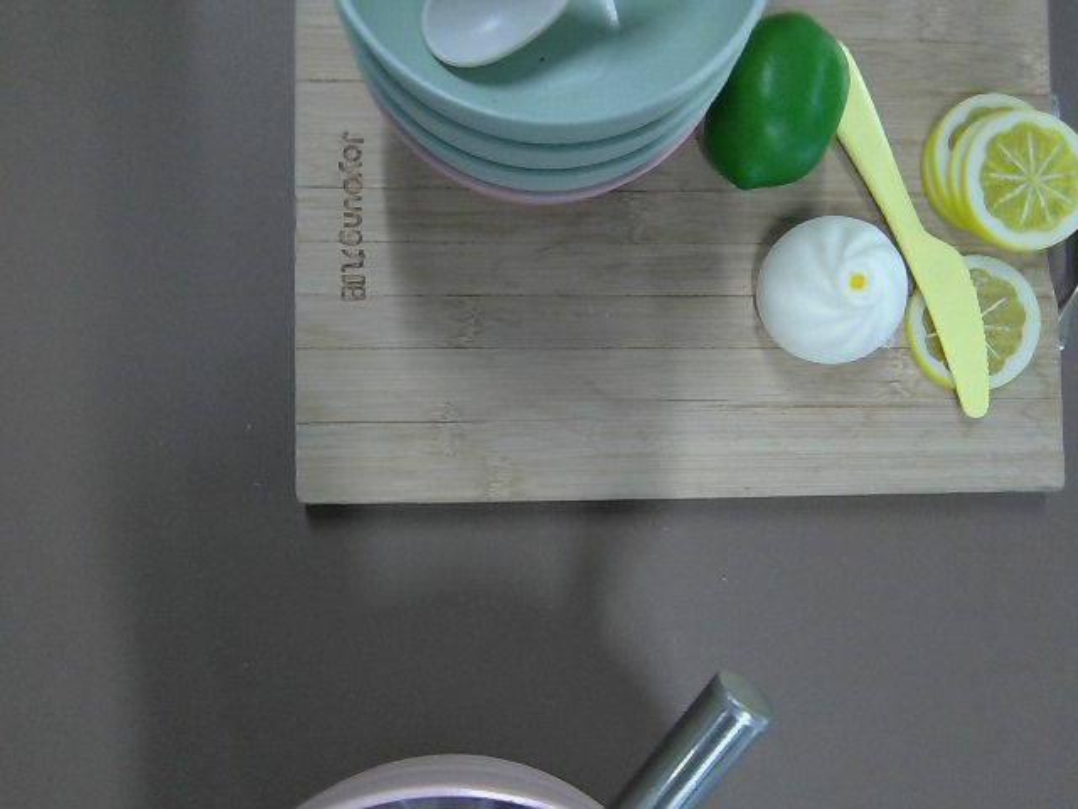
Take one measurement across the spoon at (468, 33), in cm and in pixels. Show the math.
True span ≈ 4.1 cm
Endpoints: (423, 33), (539, 33)
Apparent span = 539 - 423 = 116 px
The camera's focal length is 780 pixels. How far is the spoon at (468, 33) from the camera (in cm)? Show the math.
Depth = focal length · true span / apparent span = 780 · 4.1 / 116 = 27.6 cm
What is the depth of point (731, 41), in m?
0.219
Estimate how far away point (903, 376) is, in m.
0.336
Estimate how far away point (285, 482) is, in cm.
33.6
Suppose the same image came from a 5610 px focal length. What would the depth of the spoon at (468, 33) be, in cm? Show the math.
Depth = focal length · true span / apparent span = 5610 · 4.1 / 116 = 198.3 cm
